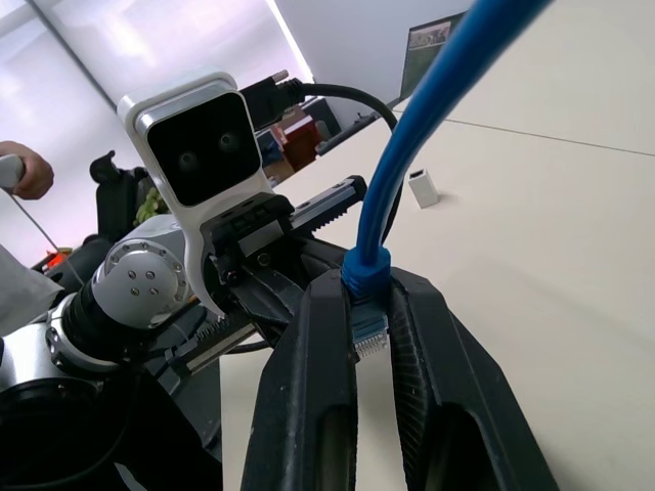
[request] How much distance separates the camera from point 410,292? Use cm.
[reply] Point 410,292 sits about 7.8 centimetres away.
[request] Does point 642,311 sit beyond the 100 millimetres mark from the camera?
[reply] yes
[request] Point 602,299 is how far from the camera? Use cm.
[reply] Approximately 22.8 centimetres.
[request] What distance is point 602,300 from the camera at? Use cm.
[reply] I'd say 22.7 centimetres.
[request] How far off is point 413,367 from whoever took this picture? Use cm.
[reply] I'd say 6.5 centimetres.
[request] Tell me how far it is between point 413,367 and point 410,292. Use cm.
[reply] About 1.7 centimetres apart.
